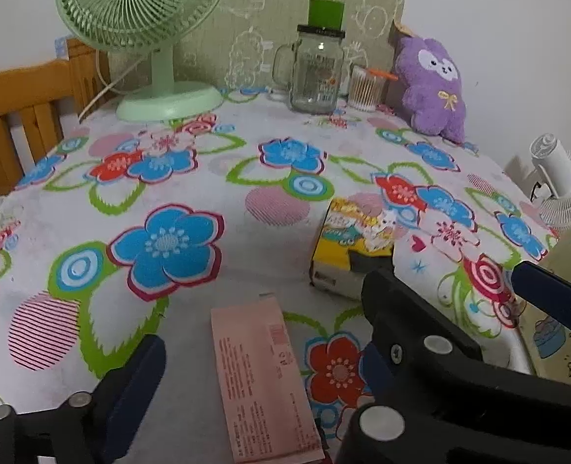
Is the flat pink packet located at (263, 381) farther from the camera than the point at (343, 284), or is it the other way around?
The point at (343, 284).

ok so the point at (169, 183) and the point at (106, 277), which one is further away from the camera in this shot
The point at (169, 183).

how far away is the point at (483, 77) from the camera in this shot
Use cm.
Around 52.9 centimeters.

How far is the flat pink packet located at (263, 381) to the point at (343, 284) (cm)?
Around 7.5 centimeters.

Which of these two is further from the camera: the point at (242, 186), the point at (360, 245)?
The point at (242, 186).

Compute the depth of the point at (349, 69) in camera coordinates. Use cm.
Around 52.7 centimeters.

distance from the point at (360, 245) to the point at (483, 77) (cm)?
Around 66.0 centimeters.

